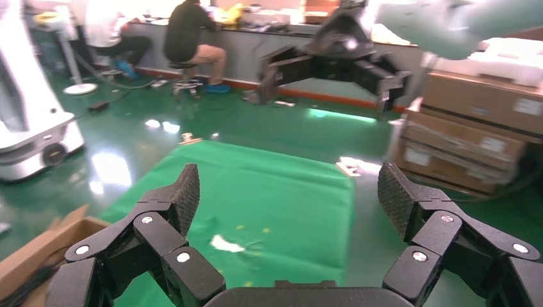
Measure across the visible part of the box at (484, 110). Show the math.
Physical span ≈ 30.4 cm
Edge pixels: (480, 129), (492, 78)
Span in the image = √((492 − 480)² + (129 − 78)²) = 52 px
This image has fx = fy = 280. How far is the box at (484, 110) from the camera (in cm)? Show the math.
Depth = focal length × physical span ÷ span in the image = 280 × 30.4 ÷ 52 = 163.7 cm
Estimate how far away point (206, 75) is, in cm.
372.9
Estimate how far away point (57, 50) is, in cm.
380.2
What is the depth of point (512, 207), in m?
1.92
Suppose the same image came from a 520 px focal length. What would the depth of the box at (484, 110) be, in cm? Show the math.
Depth = focal length × physical span ÷ span in the image = 520 × 30.4 ÷ 52 = 304.0 cm
